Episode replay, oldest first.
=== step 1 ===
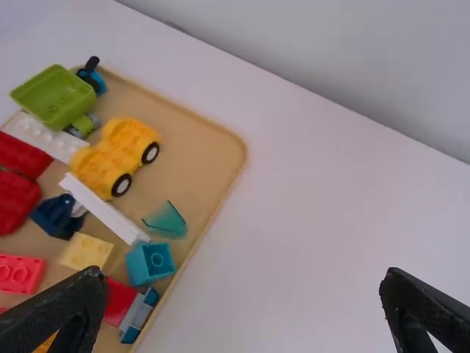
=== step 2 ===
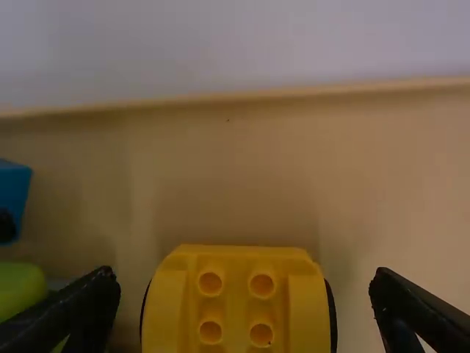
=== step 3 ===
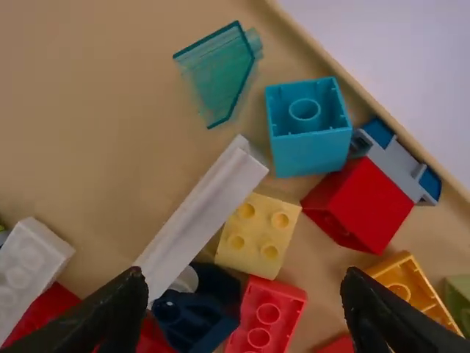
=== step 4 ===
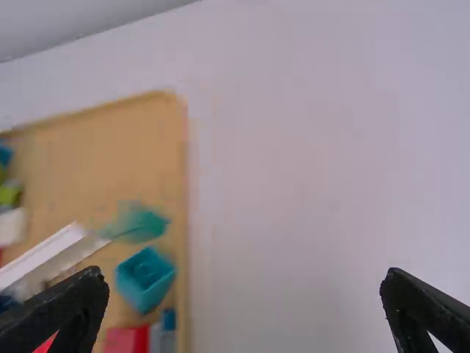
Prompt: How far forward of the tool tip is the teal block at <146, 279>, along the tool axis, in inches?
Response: 3.2 inches

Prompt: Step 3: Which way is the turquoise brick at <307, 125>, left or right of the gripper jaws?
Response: right

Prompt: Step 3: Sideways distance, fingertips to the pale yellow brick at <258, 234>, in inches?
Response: 0.3 inches right

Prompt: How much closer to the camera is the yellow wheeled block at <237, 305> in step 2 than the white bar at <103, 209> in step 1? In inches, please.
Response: 6.8 inches

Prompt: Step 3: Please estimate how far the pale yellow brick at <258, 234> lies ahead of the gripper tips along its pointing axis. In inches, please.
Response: 1.6 inches

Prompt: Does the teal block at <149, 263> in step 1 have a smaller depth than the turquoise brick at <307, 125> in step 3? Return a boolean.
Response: false

